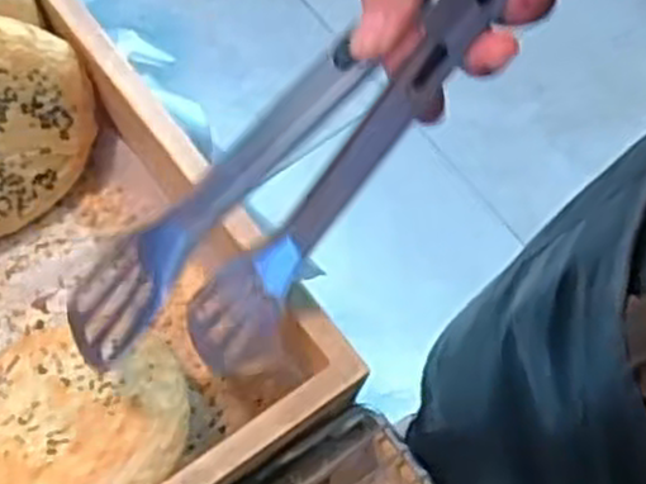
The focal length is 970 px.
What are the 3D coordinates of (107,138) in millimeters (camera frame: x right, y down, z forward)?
(-120, -57, 528)

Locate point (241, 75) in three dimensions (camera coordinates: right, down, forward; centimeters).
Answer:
(-13.1, -26.0, 152.1)

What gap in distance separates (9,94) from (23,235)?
0.086 m

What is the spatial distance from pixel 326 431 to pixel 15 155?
20.7 cm

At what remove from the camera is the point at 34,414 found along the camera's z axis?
42.9cm

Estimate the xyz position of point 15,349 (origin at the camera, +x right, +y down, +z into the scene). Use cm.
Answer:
(-15.2, 5.3, 46.1)

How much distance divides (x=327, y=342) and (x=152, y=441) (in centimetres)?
8.8

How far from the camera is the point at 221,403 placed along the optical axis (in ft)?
1.606

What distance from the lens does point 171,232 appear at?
372mm

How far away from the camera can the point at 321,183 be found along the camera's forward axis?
1.327 feet

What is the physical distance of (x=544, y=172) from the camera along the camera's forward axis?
1699 millimetres

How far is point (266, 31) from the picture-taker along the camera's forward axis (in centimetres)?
155.8

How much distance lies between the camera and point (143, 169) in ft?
1.736

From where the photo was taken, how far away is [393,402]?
4.406ft

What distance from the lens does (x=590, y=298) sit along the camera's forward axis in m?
0.547
